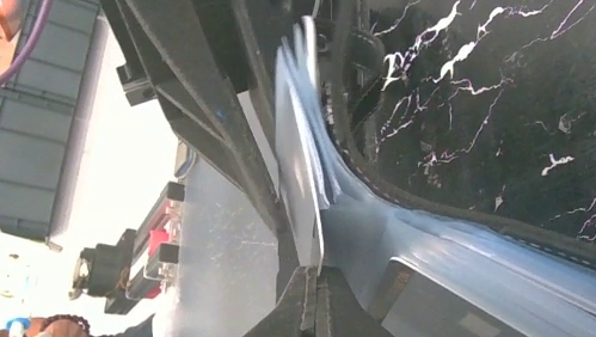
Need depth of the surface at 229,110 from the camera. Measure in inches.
6.9 in
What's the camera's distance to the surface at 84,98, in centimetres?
248.3 cm
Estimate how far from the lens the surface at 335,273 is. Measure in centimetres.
12.9 cm
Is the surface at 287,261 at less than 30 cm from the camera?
no
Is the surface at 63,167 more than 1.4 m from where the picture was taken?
yes
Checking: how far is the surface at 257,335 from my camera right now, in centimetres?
9.0 cm
